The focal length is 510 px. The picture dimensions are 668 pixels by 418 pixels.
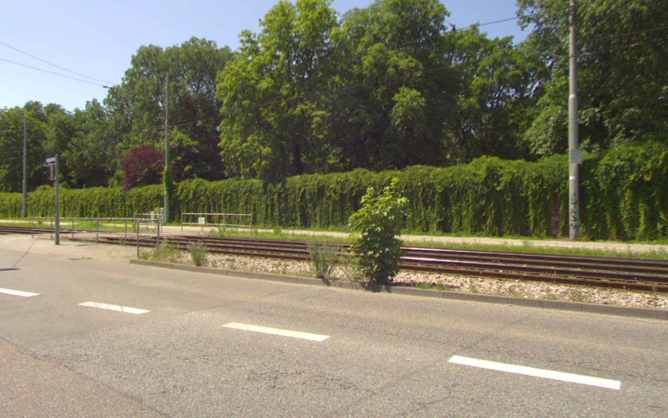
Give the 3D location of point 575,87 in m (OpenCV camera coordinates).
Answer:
(10.73, -5.30, 23.57)

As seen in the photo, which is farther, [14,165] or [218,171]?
[14,165]

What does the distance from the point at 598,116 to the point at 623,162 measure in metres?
3.61

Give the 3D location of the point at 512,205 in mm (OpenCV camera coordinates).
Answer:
(7238, -125, 21431)

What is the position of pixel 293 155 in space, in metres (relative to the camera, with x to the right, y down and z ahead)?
(-2.87, -3.62, 34.81)

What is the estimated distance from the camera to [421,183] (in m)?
23.8

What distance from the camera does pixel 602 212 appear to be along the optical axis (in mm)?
19607

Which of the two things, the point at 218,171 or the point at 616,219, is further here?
the point at 218,171

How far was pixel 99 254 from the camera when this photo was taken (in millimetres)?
16112

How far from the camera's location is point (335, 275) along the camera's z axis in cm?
1039

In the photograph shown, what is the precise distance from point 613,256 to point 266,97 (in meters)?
21.7

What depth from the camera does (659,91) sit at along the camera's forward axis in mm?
17976

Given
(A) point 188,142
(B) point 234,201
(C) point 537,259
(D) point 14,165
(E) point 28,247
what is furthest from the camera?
(D) point 14,165

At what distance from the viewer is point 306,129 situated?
3097 centimetres

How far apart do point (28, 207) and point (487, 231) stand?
46.8 meters

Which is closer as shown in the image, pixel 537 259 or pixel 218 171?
pixel 537 259

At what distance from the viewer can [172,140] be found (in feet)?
132

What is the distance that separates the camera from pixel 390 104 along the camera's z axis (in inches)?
1264

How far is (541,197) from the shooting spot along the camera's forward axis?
20.7 meters

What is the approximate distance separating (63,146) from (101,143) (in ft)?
40.4

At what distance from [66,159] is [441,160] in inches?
1870

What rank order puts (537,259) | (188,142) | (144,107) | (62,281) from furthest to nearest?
1. (144,107)
2. (188,142)
3. (537,259)
4. (62,281)

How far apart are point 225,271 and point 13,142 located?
65775 mm
